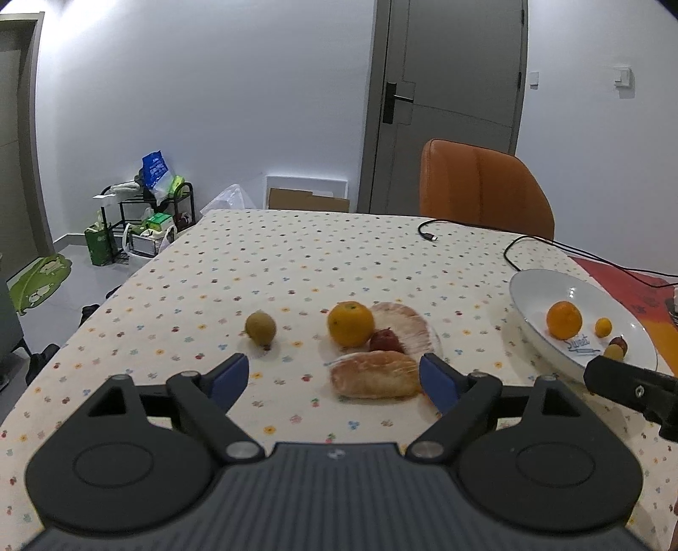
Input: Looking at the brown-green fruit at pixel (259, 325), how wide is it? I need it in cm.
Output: 2.7
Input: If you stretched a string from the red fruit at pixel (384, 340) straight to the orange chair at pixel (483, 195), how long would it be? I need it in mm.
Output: 645
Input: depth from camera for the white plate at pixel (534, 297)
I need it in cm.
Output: 31.8
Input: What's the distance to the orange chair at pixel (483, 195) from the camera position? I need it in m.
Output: 0.723
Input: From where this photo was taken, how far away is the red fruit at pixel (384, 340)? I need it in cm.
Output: 24.6
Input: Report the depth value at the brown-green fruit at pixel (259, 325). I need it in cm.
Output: 24.5
